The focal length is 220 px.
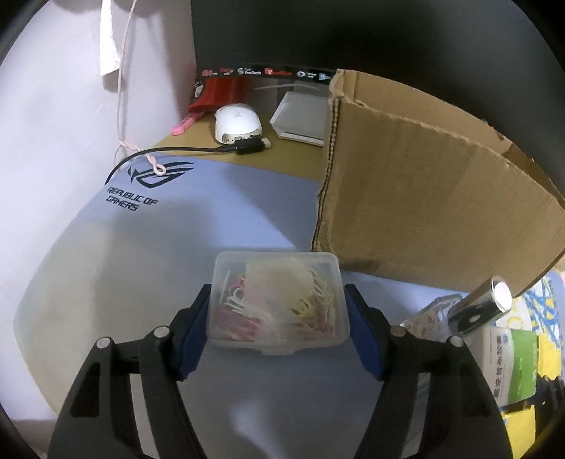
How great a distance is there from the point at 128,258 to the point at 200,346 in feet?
0.351

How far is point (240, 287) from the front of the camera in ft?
0.351

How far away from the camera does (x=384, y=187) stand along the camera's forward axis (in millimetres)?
85

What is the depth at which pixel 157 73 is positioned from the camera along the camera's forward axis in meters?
0.243

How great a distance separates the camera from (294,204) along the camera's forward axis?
18.6cm

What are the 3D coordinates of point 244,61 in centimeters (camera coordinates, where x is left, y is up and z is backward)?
(3.8, 18.4, -18.0)

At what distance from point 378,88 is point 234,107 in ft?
0.624

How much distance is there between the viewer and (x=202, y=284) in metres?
0.132

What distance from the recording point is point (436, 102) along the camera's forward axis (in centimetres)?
14.7

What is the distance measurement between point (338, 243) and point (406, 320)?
2.69 inches

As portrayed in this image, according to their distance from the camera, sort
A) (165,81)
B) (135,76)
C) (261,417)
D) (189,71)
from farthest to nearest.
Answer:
(189,71), (165,81), (135,76), (261,417)

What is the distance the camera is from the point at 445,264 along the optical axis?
0.106 metres

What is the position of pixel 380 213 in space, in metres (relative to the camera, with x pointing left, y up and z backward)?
(-0.048, 0.009, -0.096)

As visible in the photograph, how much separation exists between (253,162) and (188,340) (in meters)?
0.199

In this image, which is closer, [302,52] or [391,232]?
[391,232]

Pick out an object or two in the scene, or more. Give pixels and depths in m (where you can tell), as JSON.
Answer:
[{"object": "white mouse", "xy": [237, 123], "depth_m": 0.250}, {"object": "monitor", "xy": [353, 31]}, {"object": "pink pen", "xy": [185, 123], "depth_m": 0.303}, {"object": "black cable plug", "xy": [247, 146]}, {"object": "open cardboard box", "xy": [423, 197], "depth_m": 0.080}, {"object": "grey mouse mat", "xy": [176, 226], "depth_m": 0.164}]

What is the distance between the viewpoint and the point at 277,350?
0.092 m

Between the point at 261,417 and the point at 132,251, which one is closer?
the point at 261,417
